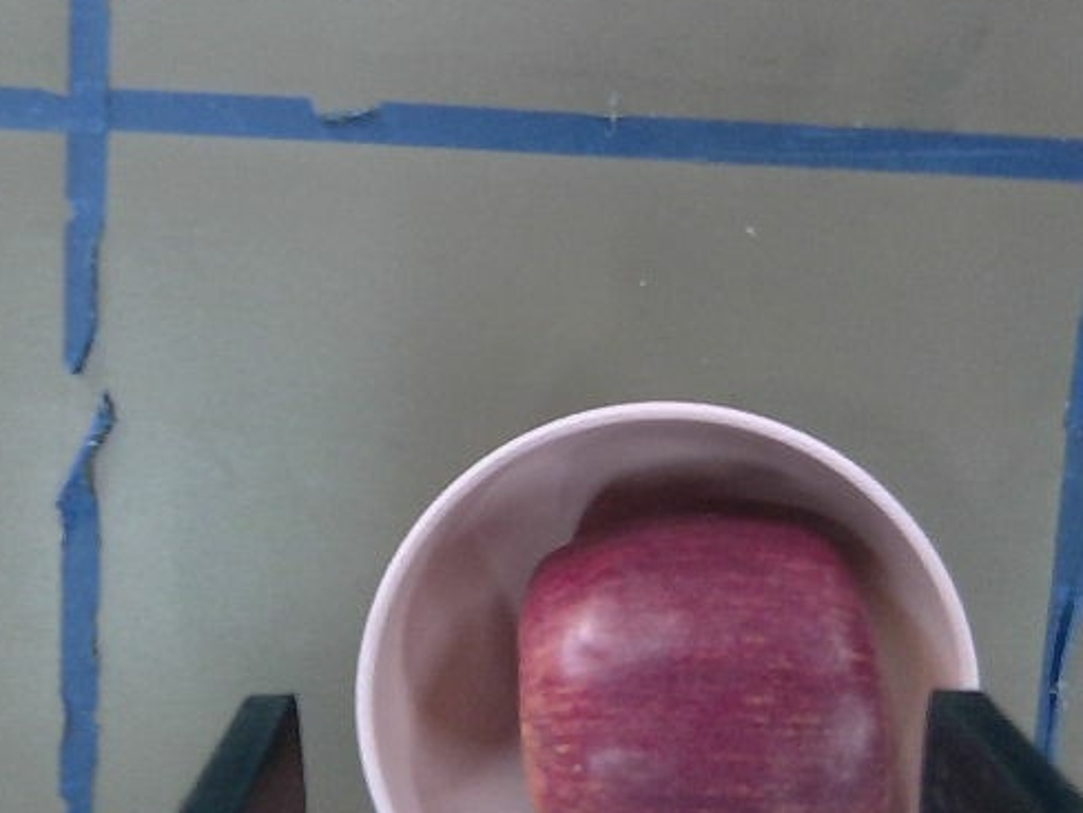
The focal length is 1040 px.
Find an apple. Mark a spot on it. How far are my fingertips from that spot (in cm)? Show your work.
Where the fingertips would meet: at (608, 728), depth ≈ 15.9 cm
Apple: at (709, 752), depth ≈ 18.6 cm
Ahead = object depth - fingertip depth = 18.6 - 15.9 = 2.7 cm
Right of the fingertips ≈ 2.0 cm
Down from the fingertips ≈ 1.1 cm
Distance = √(ahead² + right² + down²) = √(2.7² + 2.0² + 1.1²) = 3.5 cm
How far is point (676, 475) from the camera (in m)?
0.22
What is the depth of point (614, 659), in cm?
18.9
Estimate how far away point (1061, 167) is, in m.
0.24
